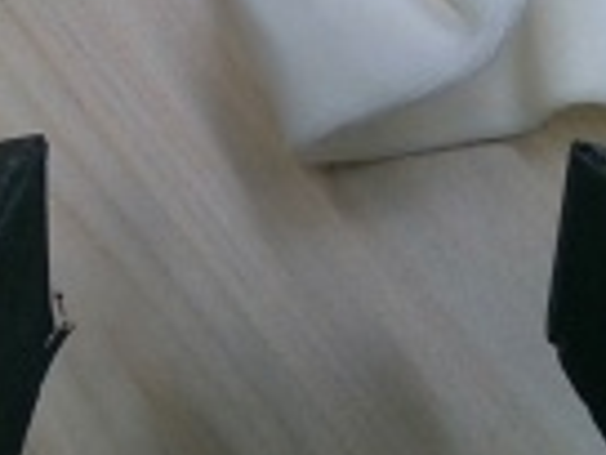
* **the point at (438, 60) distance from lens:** 0.126m.
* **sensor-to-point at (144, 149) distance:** 0.140m.
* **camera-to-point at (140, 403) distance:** 0.128m.
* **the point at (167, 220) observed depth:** 0.137m.
